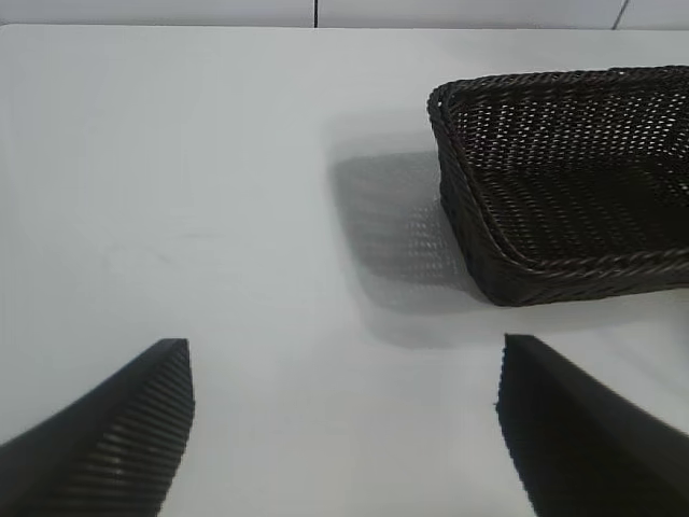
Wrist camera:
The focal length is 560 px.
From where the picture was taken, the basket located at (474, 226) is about 36.3 cm away.
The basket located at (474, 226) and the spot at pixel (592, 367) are 14.4 cm apart.
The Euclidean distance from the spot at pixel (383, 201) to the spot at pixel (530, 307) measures 15.4 cm.
